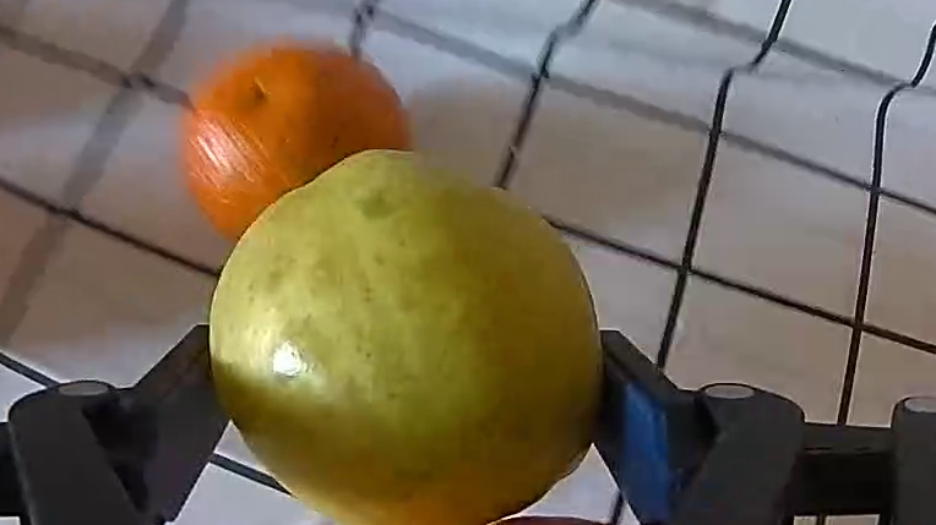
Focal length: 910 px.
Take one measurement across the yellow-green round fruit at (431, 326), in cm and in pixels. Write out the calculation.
Actual size ≈ 4.8 cm
Opposite edges: (275, 474), (543, 221)
Size in the image = √((543 - 275)² + (474 - 221)²) = 369 px
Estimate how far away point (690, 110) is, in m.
0.226
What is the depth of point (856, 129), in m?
0.225
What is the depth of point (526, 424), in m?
0.106
